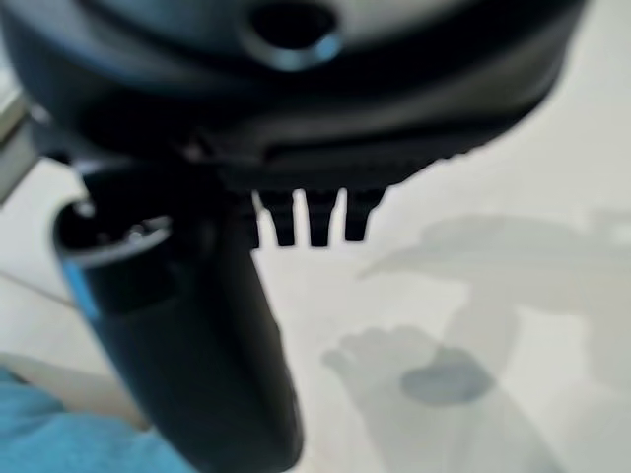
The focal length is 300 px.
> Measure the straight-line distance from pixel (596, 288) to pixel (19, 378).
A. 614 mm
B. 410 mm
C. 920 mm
A. 614 mm
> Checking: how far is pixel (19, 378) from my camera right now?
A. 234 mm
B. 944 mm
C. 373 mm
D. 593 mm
C. 373 mm
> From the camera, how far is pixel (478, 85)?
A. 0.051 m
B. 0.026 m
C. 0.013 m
A. 0.051 m
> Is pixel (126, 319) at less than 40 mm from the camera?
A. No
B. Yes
A. No
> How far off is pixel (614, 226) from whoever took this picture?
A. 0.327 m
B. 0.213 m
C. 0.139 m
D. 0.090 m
B. 0.213 m
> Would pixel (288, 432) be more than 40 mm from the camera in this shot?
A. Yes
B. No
A. Yes
